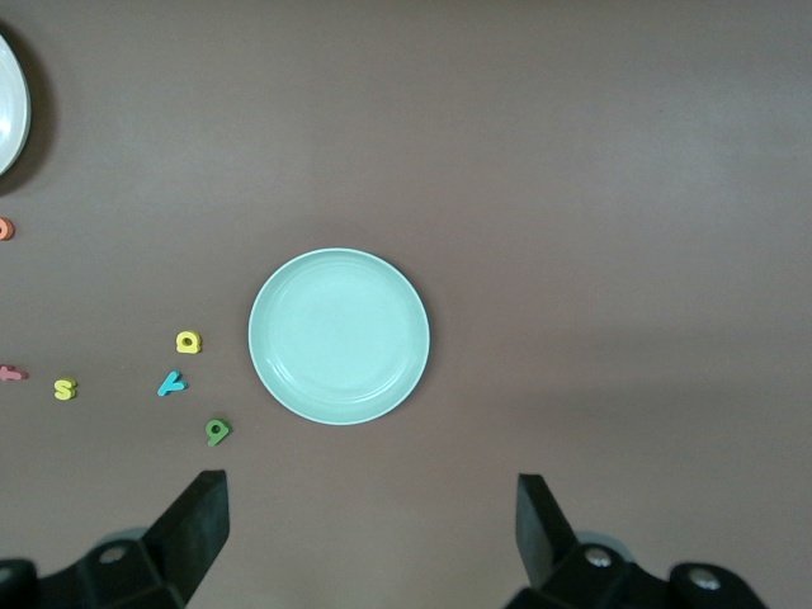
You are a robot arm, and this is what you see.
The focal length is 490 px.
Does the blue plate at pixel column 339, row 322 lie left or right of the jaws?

Left.

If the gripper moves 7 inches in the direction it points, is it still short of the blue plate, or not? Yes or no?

Yes.

